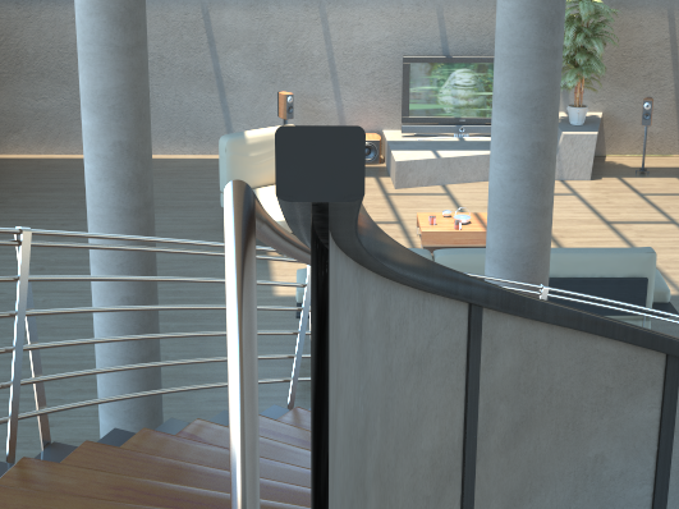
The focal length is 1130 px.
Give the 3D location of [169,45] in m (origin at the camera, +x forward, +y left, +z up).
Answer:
(14.55, 2.19, 2.70)

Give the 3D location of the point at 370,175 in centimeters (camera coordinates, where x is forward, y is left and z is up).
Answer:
(1417, -39, 99)

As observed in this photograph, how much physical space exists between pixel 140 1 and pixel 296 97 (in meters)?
8.75

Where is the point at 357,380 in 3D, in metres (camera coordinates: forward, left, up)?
(2.43, -0.04, -0.27)

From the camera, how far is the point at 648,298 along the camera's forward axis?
353 inches

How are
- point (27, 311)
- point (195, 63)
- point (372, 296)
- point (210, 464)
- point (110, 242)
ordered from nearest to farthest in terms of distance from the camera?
point (372, 296) < point (27, 311) < point (210, 464) < point (110, 242) < point (195, 63)

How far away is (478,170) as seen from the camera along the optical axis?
1389cm

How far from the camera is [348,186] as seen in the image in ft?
4.27

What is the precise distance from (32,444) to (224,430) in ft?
12.7

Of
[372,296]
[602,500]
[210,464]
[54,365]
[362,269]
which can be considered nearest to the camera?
[362,269]

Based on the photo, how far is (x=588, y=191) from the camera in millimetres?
13602

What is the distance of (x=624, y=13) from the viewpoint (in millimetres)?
14489

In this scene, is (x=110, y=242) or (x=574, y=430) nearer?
(x=574, y=430)

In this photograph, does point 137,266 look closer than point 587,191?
Yes

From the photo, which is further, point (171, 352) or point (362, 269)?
point (171, 352)

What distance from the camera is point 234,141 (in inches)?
468

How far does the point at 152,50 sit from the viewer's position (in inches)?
574

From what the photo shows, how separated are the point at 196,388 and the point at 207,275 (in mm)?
6258

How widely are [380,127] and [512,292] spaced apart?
36.9ft

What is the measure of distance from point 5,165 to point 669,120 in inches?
343

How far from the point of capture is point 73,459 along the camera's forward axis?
12.4ft

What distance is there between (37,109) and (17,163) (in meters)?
0.77

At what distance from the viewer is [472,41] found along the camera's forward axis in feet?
47.9
